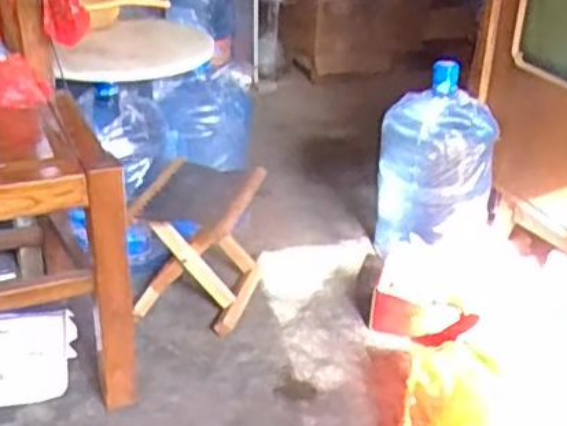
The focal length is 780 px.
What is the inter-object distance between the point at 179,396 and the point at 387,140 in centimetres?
77.7

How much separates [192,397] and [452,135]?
75.3 centimetres

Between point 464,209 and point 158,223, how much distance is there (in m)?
0.653

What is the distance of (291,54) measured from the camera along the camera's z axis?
272.4 cm

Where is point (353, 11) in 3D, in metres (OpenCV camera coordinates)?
(0.245, -0.703, 2.737)

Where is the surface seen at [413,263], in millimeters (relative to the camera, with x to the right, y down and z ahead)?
(278, 107, 1674)

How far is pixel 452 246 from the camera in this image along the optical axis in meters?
1.635

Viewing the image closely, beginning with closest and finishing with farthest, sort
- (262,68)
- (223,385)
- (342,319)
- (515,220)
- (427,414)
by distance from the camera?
(427,414) → (223,385) → (342,319) → (515,220) → (262,68)

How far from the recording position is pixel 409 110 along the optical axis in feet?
5.698

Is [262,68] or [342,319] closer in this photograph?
[342,319]

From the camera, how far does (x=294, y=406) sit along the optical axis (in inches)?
55.73

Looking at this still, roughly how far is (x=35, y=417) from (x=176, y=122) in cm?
66.8

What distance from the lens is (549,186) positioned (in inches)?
64.07

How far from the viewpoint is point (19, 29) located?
4.799ft

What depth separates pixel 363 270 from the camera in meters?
1.804

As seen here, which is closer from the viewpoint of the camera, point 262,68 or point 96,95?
point 96,95

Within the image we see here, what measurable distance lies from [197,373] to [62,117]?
0.543 m

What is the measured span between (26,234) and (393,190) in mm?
848

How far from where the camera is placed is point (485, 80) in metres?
1.721

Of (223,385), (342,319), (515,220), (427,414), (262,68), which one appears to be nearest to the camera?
(427,414)

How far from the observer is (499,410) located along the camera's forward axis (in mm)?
1357

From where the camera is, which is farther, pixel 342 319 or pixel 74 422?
pixel 342 319

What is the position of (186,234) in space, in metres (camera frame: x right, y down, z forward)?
(-0.202, 0.044, 1.616)
